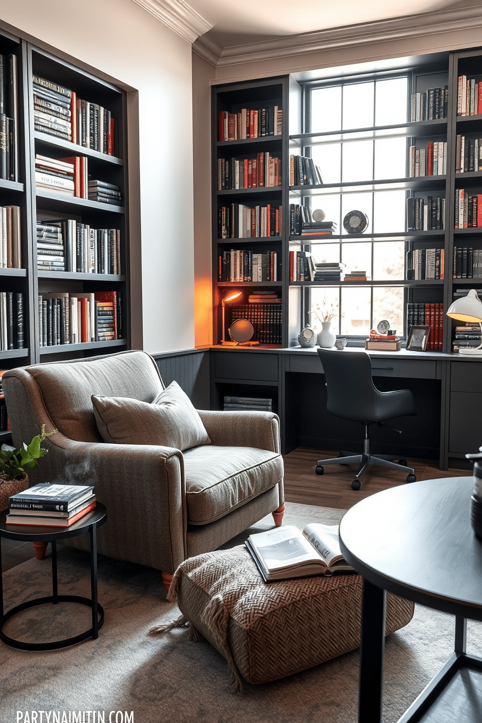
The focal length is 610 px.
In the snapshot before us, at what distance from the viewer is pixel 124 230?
3.74m

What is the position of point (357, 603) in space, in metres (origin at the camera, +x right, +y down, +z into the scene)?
(0.35, 0.73, 1.83)

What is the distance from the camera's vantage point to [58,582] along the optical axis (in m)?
2.39

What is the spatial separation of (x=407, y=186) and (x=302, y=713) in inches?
143

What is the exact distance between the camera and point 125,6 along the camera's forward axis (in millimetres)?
3547

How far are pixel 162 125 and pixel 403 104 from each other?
5.98 ft

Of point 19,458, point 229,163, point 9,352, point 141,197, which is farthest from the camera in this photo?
point 229,163

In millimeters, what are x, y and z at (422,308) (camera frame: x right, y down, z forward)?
(1291, -378, 4309)

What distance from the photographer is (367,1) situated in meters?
3.81

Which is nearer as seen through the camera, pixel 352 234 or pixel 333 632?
pixel 333 632

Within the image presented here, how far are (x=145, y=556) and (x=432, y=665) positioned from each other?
3.44 ft

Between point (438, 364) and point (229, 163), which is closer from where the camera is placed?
point (438, 364)

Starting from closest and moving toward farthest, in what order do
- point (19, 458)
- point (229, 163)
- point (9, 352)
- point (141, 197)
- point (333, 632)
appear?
1. point (333, 632)
2. point (19, 458)
3. point (9, 352)
4. point (141, 197)
5. point (229, 163)

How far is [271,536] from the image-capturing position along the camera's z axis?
2066mm

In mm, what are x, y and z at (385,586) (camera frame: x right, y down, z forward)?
(302, 472, 1271)

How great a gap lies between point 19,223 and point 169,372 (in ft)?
4.78

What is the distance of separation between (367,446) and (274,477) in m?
1.38

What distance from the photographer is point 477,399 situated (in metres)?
3.87

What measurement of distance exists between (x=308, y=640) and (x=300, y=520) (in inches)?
53.5

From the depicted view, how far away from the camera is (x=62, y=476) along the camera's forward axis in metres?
2.40

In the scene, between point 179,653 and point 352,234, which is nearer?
point 179,653

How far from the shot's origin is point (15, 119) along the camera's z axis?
9.39ft

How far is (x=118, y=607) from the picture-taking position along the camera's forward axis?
7.21 feet
